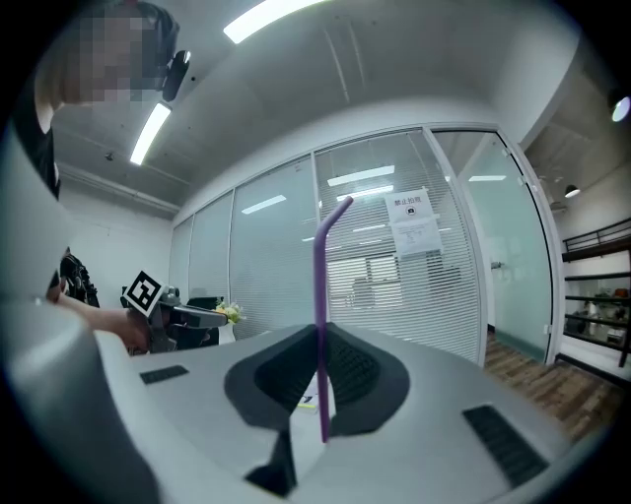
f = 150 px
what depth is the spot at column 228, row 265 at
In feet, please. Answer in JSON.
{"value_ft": 5.0}
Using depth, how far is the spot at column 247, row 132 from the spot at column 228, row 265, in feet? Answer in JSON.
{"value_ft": 6.9}
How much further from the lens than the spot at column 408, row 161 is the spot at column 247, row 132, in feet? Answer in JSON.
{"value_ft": 2.9}
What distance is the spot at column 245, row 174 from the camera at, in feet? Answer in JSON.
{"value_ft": 5.6}
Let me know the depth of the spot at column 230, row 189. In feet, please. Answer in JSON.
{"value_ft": 5.7}
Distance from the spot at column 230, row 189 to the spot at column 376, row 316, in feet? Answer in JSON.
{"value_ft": 7.2}
